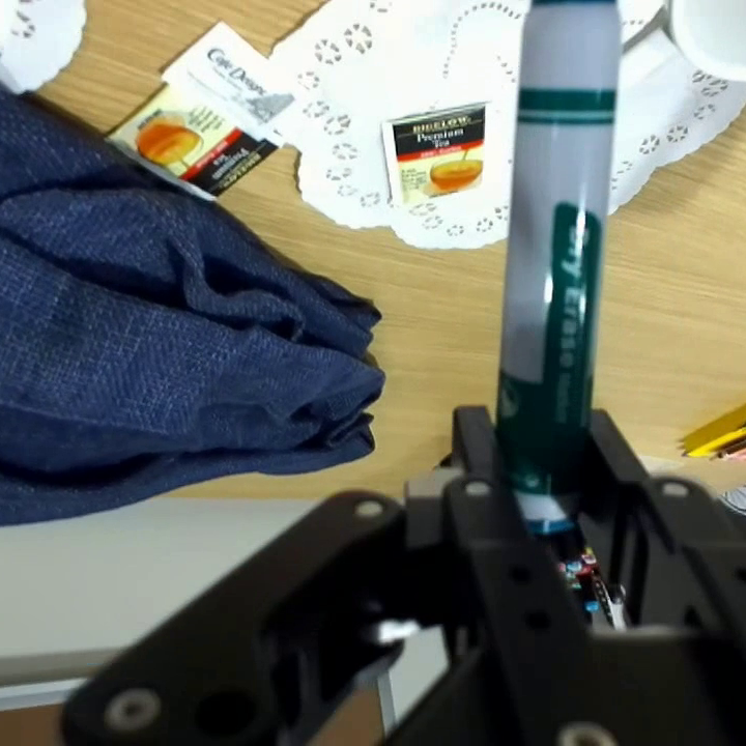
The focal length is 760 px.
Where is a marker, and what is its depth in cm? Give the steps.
Pixel: (576, 208)
Edge pixels: (507, 261), (602, 268)
Size in the image = sqrt((602 - 507)**2 + (268 - 261)**2) = 95 px
Actual size ~ 1.7 cm
Distance from the camera = focal length * actual size / size in the image = 760 * 1.7 / 95 = 13.6 cm
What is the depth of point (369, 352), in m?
0.587
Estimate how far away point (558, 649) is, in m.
0.083
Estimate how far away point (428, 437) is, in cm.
78.4
